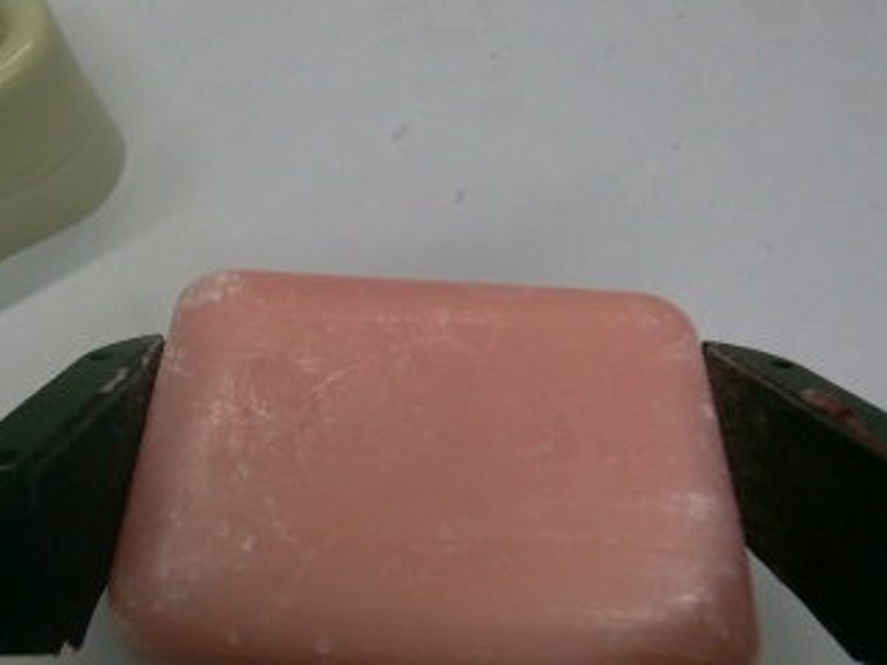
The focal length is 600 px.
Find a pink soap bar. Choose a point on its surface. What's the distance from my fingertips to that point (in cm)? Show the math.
Where the fingertips would meet: at (423, 367), depth ≈ 11.2 cm
Pink soap bar: at (431, 491), depth ≈ 6.6 cm
Ahead = object depth - fingertip depth = 6.6 - 11.2 = -4.6 cm
Right of the fingertips ≈ -0.4 cm
Down from the fingertips ≈ 1.1 cm
Total distance = √(ahead² + right² + down²) = √((-4.6)² + (-0.4)² + 1.1²) = 4.7 cm
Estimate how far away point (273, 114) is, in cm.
14.0
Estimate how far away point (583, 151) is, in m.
0.136
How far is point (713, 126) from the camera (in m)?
0.140
